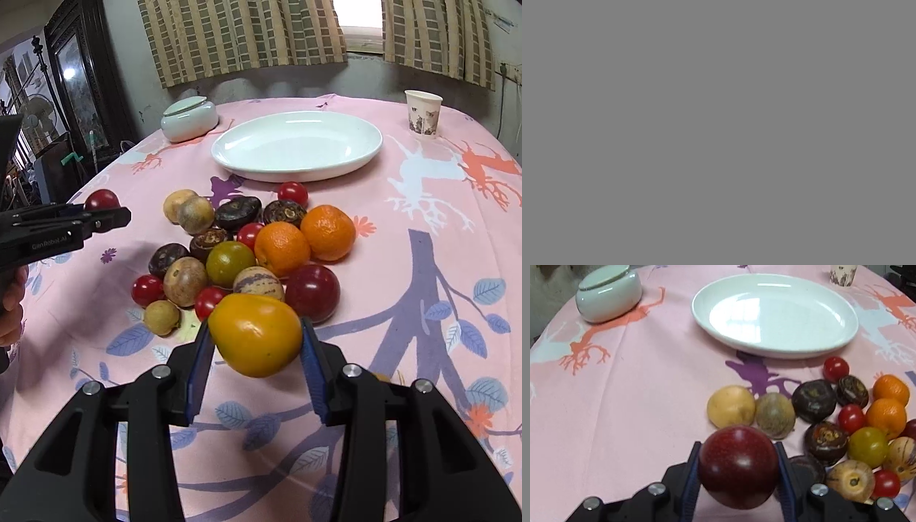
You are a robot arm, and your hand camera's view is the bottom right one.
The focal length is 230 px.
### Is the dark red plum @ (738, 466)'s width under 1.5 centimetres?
No.

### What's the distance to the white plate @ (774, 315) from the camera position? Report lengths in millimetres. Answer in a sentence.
Measured from the camera, the white plate @ (774, 315) is 341 millimetres away.

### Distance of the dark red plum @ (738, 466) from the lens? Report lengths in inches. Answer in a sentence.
Along the camera's viewing axis, the dark red plum @ (738, 466) is 3.5 inches out.

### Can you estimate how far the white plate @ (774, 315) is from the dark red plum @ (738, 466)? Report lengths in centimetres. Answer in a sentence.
Between the dark red plum @ (738, 466) and the white plate @ (774, 315), the distance is 29.9 centimetres.

